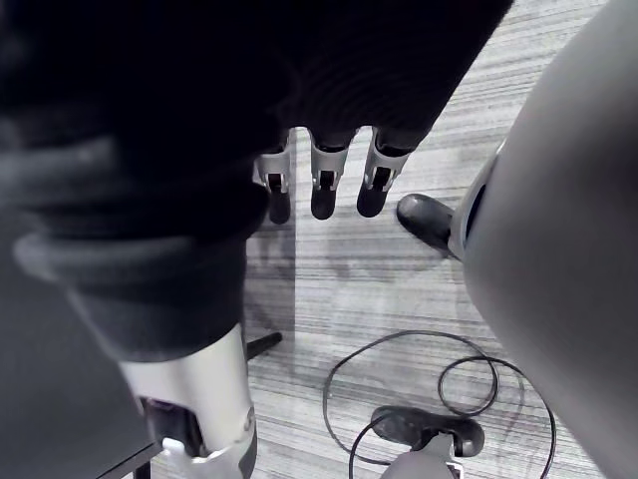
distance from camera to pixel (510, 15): 46.4 cm
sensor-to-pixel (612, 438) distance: 10.4 cm
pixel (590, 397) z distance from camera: 11.0 cm
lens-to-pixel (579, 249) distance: 10.4 cm
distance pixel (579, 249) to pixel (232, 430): 12.5 cm
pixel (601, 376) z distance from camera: 10.4 cm
